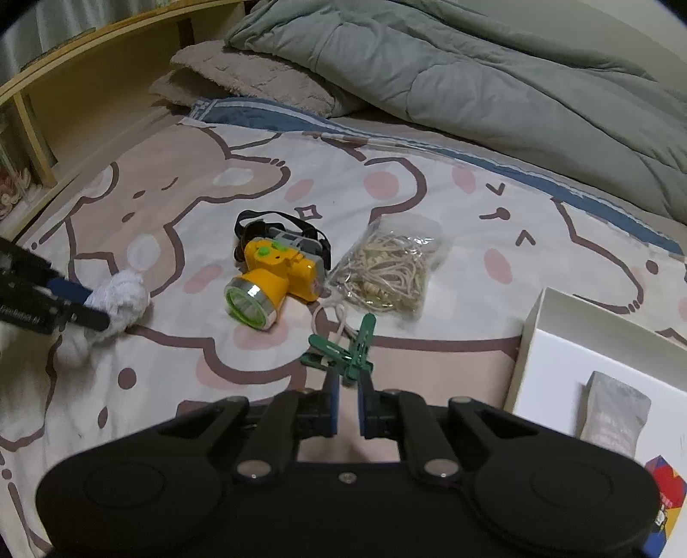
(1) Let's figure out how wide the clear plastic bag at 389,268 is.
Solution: 74 mm
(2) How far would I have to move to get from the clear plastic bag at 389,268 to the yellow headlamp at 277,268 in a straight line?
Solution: 94 mm
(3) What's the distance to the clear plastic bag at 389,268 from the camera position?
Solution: 271 mm
